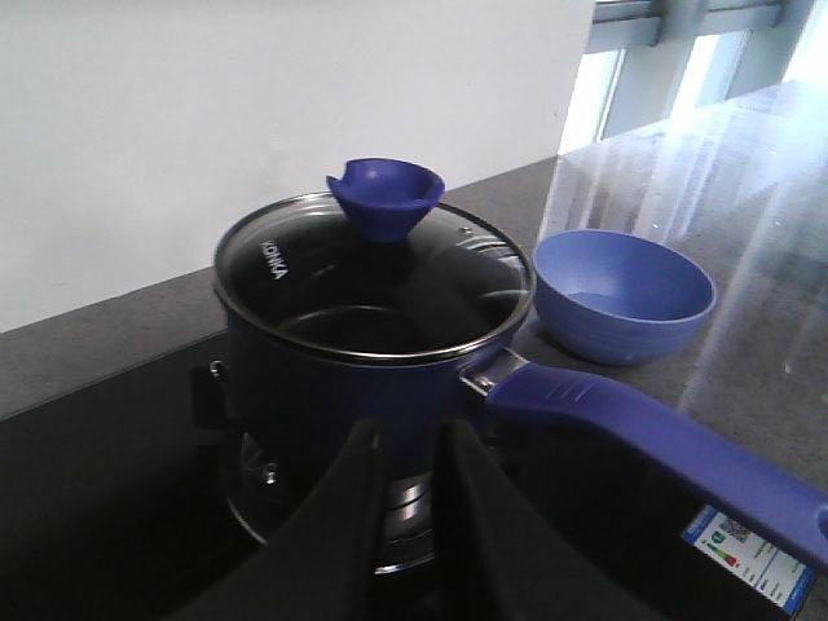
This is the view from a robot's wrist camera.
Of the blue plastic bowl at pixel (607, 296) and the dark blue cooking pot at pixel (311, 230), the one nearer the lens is the dark blue cooking pot.
